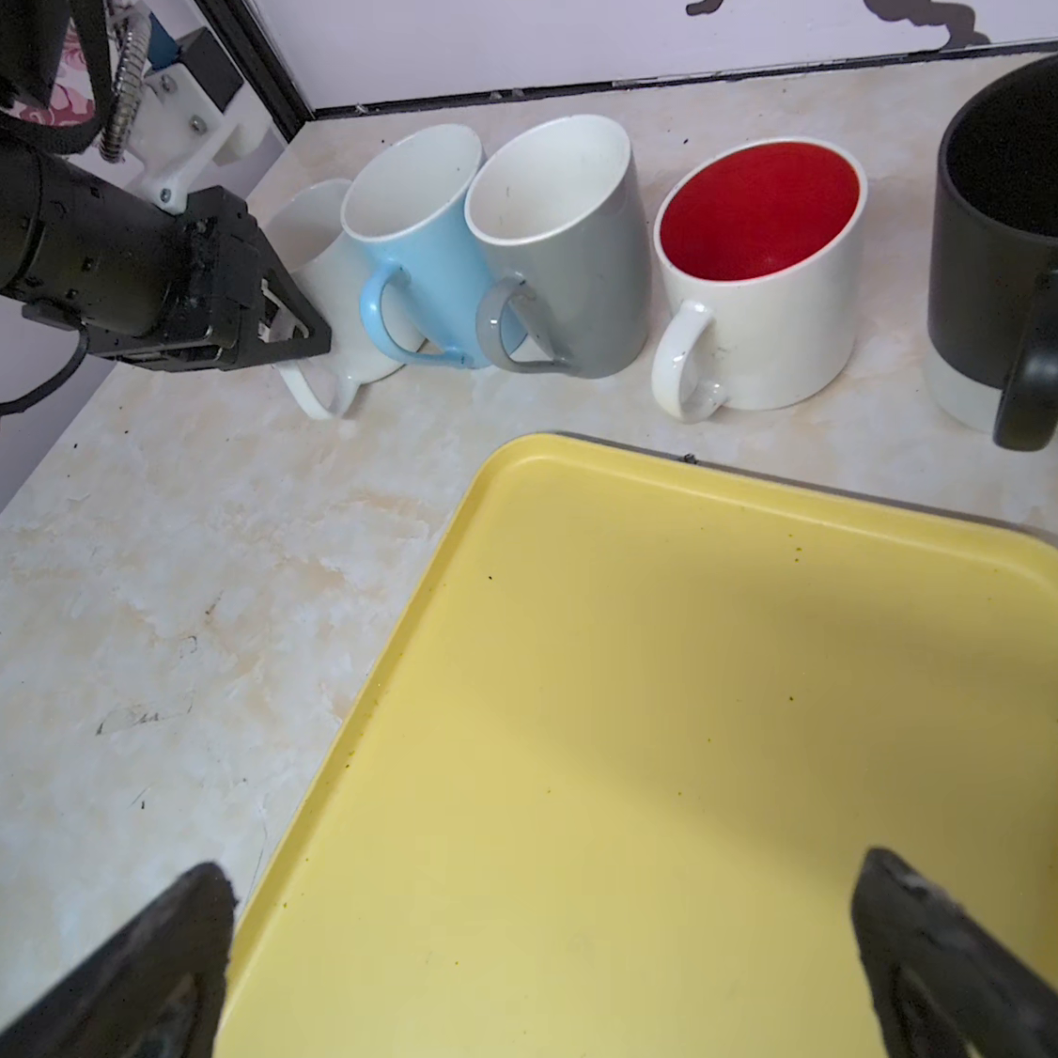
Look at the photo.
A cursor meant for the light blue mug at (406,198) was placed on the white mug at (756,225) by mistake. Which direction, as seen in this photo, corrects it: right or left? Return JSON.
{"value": "left"}
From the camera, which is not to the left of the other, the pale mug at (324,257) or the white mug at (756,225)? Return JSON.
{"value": "the white mug"}
